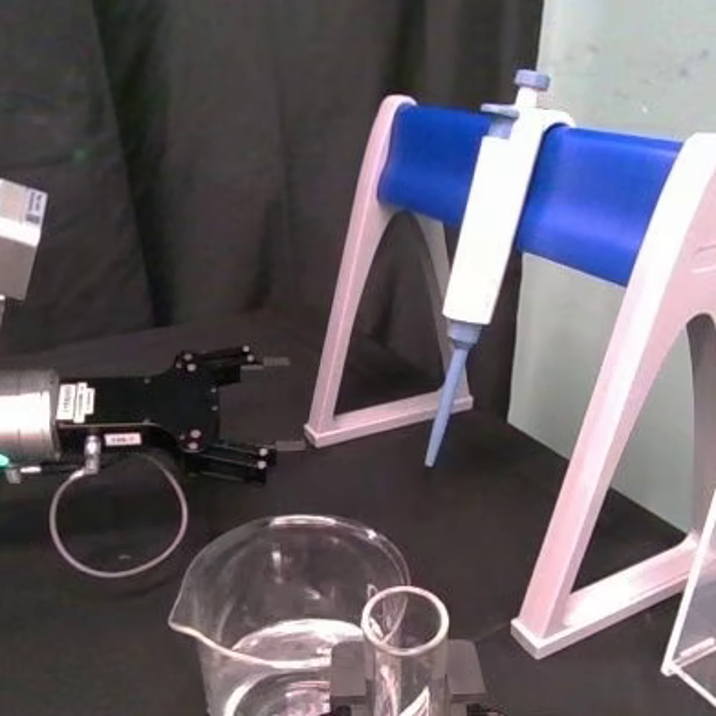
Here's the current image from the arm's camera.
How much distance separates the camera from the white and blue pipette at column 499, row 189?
398 mm
